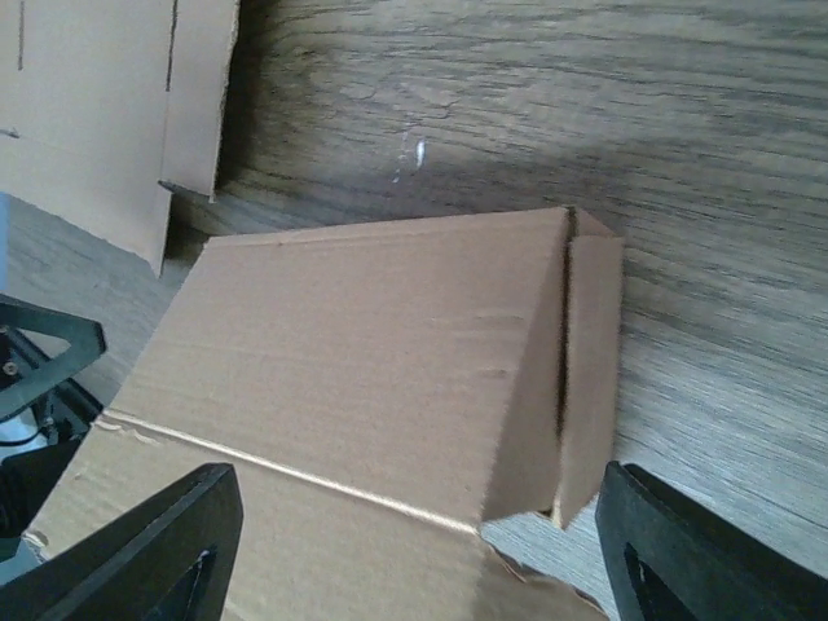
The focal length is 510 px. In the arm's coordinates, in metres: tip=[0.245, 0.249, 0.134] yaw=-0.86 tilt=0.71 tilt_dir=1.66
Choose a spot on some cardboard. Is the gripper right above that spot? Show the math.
Cardboard: at (369, 368)
Where the gripper would land: (479, 457)
Error right in the picture: about -0.041 m
Error up in the picture: about 0.015 m
Picture right, in the arm's axes = (cos(yaw), sin(yaw)) = (cos(-0.86), sin(-0.86)) = (0.652, -0.758)
Picture up, in the arm's axes = (-sin(yaw), cos(yaw)) = (0.758, 0.652)
Move = error right * picture right + error up * picture up = -0.041 * (0.652, -0.758) + 0.015 * (0.758, 0.652) = (-0.015, 0.041) m
Goal = tip + move = (0.245, 0.249) + (-0.015, 0.041) = (0.230, 0.290) m
Distance to move = sqrt((-0.015)^2 + 0.041^2) = 0.044 m
Lined up (within 0.02 m)? 0.044 >= 0.02, so no
